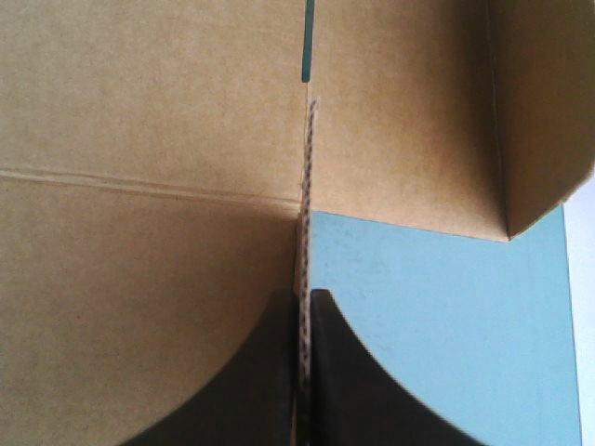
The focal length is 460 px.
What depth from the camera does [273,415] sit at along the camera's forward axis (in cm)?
6.6

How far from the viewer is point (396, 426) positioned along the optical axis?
6.4 cm

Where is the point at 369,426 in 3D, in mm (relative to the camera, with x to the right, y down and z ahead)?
(10, 31, 64)

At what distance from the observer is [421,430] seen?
6.3 centimetres

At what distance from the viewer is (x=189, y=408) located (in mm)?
69

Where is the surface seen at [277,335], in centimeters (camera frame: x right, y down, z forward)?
(-0.4, 2.7, 9.3)

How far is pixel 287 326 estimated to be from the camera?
9.7cm

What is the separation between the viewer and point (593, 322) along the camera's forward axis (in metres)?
0.300

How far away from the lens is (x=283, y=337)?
0.092 m

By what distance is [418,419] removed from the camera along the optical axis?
0.066m

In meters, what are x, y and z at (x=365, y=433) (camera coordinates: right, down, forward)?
(0.009, 0.031, 0.062)

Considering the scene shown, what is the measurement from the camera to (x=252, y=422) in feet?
0.211
